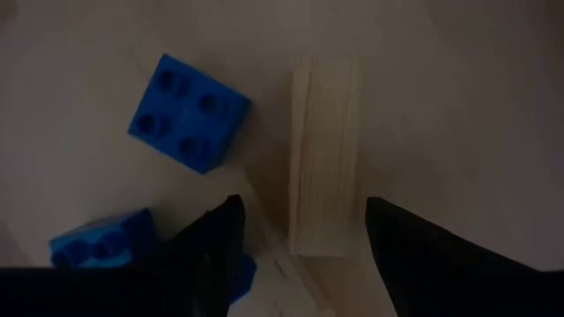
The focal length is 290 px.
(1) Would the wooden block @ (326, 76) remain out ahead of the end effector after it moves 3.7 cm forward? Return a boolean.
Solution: False
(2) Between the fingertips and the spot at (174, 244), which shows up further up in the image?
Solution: The fingertips
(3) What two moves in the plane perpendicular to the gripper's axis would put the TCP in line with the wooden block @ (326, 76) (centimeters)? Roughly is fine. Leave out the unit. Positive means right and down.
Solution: [1, -5]
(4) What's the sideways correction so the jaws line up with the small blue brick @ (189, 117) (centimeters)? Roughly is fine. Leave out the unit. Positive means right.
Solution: -4
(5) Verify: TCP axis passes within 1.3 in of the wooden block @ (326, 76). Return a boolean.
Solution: False
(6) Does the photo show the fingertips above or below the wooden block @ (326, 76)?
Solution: Below
